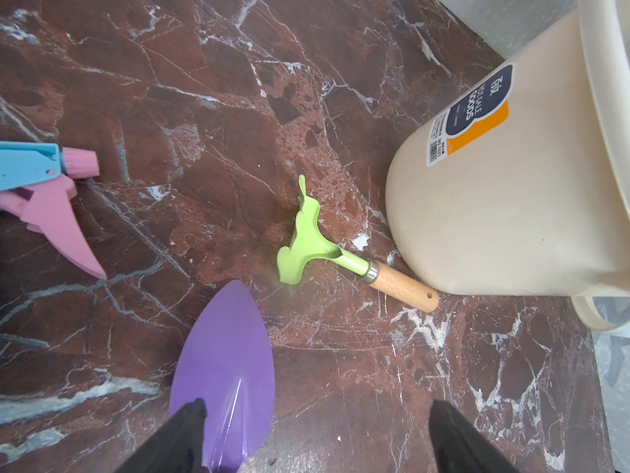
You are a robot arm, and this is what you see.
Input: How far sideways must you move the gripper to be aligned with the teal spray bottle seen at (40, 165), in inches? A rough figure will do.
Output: 6 inches to the left
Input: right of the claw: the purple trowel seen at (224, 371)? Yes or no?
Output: No
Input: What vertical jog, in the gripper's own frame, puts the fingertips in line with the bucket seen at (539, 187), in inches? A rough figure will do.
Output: 2 inches up
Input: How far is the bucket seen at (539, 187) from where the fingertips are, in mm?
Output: Roughly 173 millimetres
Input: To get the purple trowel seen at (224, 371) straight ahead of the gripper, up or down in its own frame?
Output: Down
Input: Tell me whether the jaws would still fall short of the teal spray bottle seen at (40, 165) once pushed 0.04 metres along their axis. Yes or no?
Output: Yes
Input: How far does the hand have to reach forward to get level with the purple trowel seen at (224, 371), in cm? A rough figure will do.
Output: Roughly 6 centimetres
